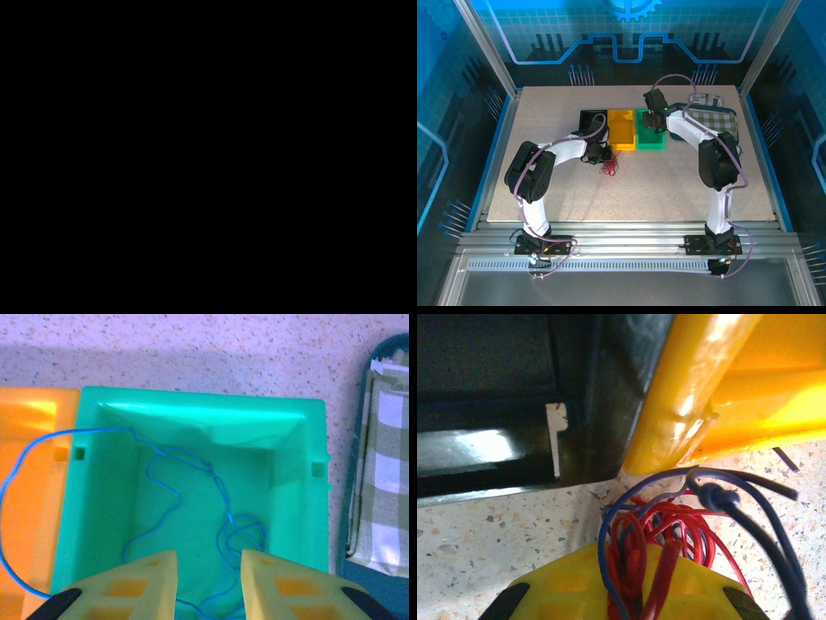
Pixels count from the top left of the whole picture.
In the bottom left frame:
depth of the checked cloth near [383, 486]: 176 mm
Euclidean the orange bin near [32, 479]–point [161, 446]: 106 mm
lens-to-green bin near [191, 400] distance: 120 mm
shallower of point [59, 516] and the orange bin near [32, 479]: Point [59, 516]
depth at point [161, 446]: 185 mm
more distant: point [55, 329] or point [185, 529]: Point [55, 329]
point [306, 531] depth (from camera): 110 mm
